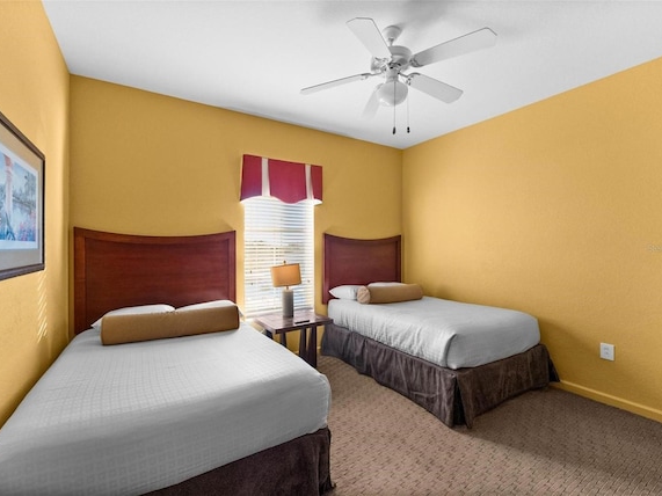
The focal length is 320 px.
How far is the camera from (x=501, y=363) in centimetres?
243

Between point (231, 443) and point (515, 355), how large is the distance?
227 cm

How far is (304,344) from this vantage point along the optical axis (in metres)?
2.92

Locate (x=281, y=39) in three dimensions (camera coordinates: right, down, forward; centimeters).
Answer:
(-32, -132, 200)

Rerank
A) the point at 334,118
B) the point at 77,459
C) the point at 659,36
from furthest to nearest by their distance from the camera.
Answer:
1. the point at 334,118
2. the point at 659,36
3. the point at 77,459

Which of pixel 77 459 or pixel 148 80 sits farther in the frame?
pixel 148 80

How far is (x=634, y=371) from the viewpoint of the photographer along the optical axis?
7.94 ft

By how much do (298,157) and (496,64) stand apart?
1.93 m

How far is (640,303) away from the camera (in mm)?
2397

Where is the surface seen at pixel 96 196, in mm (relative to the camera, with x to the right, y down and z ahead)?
(-1845, -407, 2421)

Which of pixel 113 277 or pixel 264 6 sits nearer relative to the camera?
pixel 264 6

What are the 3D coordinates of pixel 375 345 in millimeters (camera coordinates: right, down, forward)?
(388, 875, 2862)

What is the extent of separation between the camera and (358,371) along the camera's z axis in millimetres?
3044

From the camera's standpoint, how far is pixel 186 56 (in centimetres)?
215

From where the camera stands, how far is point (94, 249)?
2392mm

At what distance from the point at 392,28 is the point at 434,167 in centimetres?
220

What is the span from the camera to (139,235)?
2.57m

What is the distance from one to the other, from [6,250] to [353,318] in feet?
8.39

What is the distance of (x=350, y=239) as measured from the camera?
150 inches

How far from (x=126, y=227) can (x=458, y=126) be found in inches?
135

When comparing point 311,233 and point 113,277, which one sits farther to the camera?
point 311,233

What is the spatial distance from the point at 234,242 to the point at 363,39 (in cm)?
202

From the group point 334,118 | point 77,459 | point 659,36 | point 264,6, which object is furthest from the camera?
point 334,118
